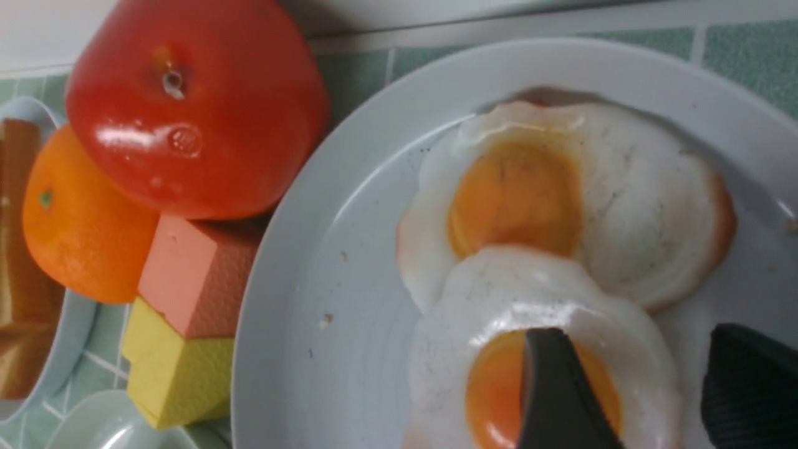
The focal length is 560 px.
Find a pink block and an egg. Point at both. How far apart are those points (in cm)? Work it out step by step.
Pink block: at (192, 282), depth ≈ 19.8 cm
Egg: at (572, 181), depth ≈ 14.3 cm
Offset across the image ≈ 12.1 cm
Depth offset = 19.8 - 14.3 = 5.5 cm
Distance = √(offset across the image² + depth offset²) = √(12.1² + 5.5²) = 13.3 cm
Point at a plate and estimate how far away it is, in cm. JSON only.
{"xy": [320, 375], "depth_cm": 19.7}
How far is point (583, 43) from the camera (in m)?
0.14
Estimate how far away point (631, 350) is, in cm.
12.3
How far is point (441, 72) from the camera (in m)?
0.17
